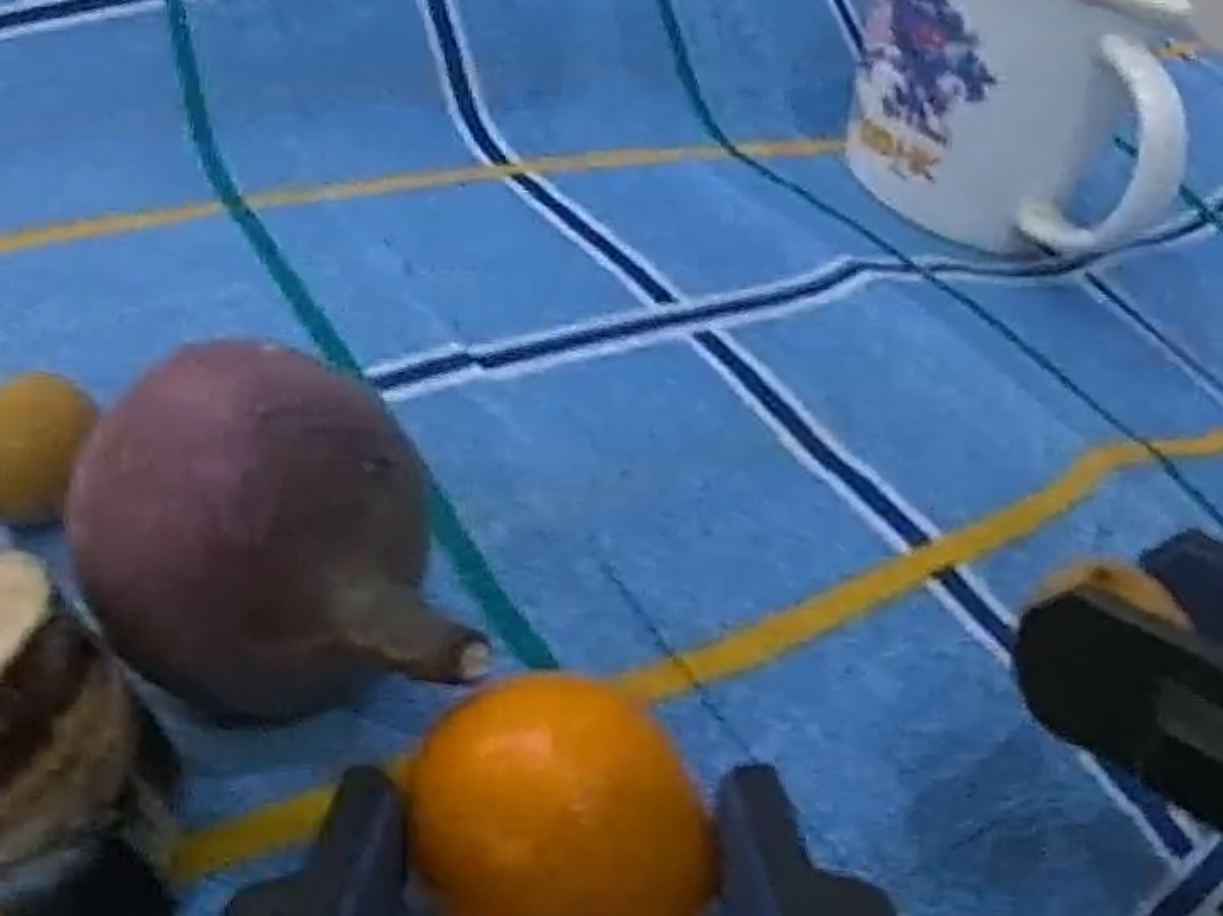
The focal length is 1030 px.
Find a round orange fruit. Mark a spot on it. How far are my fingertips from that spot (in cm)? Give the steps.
Where the fingertips would meet: pixel (557, 807), depth ≈ 13.1 cm
Round orange fruit: pixel (563, 849), depth ≈ 10.9 cm
Ahead = object depth − fingertip depth = 10.9 − 13.1 = -2.2 cm
Right of the fingertips ≈ 0.1 cm
Down from the fingertips ≈ -0.1 cm
Straight-line distance = √(ahead² + right² + down²) = √((-2.2)² + 0.1² + (-0.1)²) = 2.2 cm
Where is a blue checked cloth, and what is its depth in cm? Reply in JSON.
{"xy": [703, 401], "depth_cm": 20.7}
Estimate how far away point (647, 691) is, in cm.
15.9
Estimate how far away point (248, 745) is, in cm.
14.1
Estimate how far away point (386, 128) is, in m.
0.268
